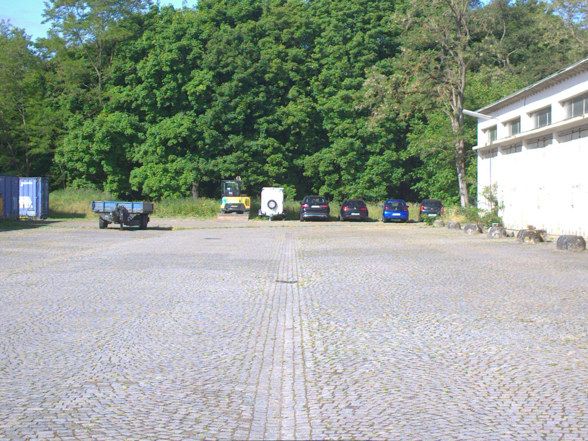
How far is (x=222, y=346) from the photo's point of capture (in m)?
13.0

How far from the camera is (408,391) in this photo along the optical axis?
385 inches

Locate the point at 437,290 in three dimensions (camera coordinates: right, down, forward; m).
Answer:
(2.34, 1.13, 20.48)

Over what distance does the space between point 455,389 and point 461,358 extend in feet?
5.91

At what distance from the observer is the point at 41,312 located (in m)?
16.6

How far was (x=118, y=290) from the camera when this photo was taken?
20.5 metres

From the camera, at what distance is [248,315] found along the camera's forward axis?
1675cm

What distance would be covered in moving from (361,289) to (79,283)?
5.18m

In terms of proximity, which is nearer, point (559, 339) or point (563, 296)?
point (559, 339)

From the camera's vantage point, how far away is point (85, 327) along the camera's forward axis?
14.6m

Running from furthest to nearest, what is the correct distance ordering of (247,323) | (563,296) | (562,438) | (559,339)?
(563,296) > (247,323) > (559,339) > (562,438)

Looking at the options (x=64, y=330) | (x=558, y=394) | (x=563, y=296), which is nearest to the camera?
(x=558, y=394)

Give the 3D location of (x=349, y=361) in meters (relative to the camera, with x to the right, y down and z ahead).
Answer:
(0.52, 1.30, 11.78)

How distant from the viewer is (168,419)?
8.61 meters

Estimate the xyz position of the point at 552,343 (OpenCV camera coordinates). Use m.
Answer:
(2.61, 1.24, 12.71)

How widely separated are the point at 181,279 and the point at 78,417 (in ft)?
50.0

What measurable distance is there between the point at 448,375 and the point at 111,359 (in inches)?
124

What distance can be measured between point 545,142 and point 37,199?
38204mm

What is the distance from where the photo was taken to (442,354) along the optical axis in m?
12.0

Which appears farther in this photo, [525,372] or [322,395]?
[525,372]

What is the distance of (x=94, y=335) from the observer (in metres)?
13.7

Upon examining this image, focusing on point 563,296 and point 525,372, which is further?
point 563,296

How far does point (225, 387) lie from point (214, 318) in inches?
229
